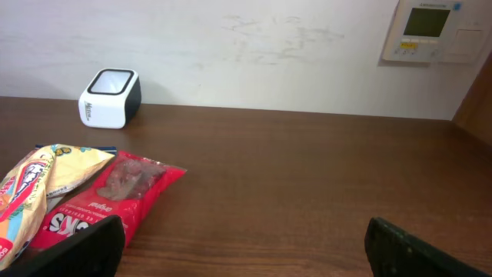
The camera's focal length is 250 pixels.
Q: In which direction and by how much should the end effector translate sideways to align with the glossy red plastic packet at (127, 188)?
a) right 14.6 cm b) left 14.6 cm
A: b
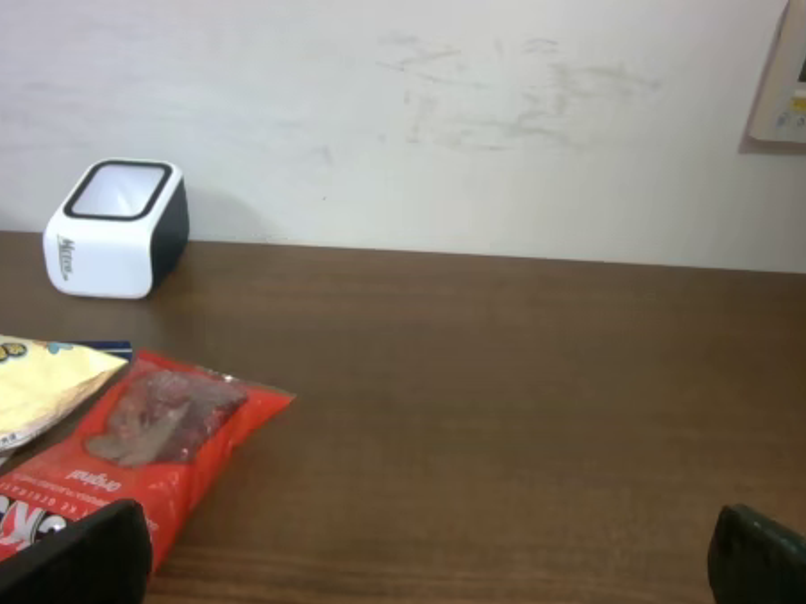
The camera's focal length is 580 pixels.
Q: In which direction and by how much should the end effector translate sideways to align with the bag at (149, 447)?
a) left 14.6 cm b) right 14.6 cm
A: a
